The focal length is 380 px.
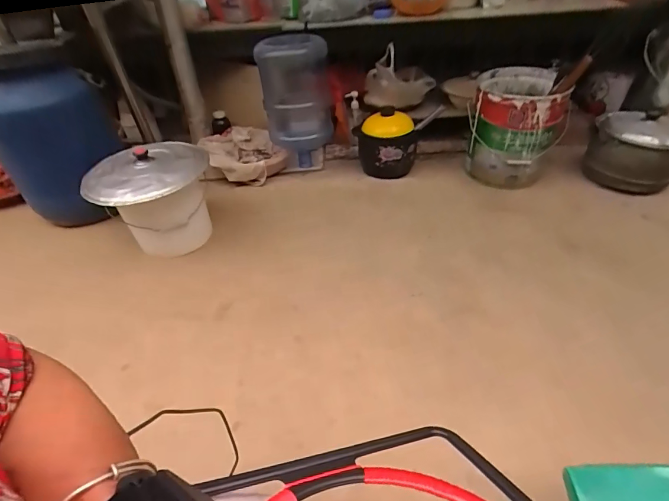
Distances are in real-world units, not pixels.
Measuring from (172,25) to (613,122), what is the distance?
1.621 metres

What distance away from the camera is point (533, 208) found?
1.254m

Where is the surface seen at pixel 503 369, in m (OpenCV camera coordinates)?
(0.381, 0.269, 0.846)

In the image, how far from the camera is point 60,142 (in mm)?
1115

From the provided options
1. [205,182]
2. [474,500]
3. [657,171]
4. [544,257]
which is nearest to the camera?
[474,500]

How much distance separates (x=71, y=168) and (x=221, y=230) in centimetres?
47.9

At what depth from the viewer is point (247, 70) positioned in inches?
60.10

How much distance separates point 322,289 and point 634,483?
71.2cm

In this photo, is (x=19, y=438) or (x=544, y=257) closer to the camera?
(x=19, y=438)

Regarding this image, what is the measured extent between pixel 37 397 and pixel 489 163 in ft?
4.549

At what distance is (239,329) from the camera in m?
0.971

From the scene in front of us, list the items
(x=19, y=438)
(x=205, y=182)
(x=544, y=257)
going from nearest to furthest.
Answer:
(x=19, y=438) → (x=544, y=257) → (x=205, y=182)

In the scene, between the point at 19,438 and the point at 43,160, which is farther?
the point at 43,160

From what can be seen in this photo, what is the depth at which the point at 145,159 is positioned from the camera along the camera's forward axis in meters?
1.098

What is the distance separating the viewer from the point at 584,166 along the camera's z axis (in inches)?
54.58

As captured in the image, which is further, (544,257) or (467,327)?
(544,257)

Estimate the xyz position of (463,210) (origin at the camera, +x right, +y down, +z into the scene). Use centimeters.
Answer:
(41.1, -12.7, 119.5)

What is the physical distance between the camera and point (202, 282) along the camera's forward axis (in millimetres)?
1099

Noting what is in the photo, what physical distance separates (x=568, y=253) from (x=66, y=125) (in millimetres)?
1520

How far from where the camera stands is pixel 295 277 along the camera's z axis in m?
1.045

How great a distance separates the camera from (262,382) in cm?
85.6

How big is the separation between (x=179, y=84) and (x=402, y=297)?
135.5cm

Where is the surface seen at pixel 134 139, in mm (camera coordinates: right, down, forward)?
(-881, -491, 1653)
